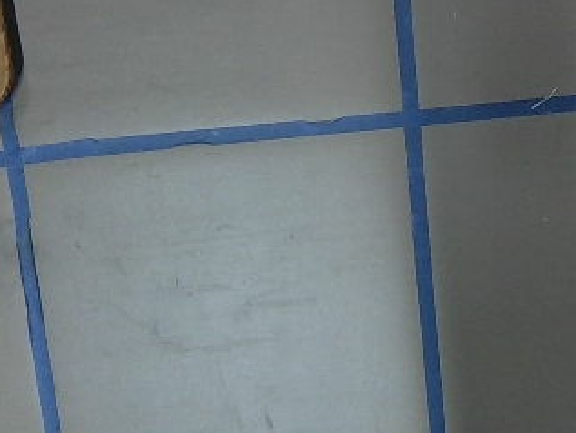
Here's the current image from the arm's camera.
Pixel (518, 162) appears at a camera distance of 49.6 cm.
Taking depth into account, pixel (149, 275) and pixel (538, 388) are 25.2 cm apart.
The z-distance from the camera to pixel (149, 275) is 52.9 cm.
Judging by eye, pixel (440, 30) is 49.1 cm from the camera.
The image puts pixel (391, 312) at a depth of 51.7 cm.
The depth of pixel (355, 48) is 49.7 cm.
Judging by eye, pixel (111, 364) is 54.0 cm from the camera.
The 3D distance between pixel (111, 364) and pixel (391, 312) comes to 17.8 cm.
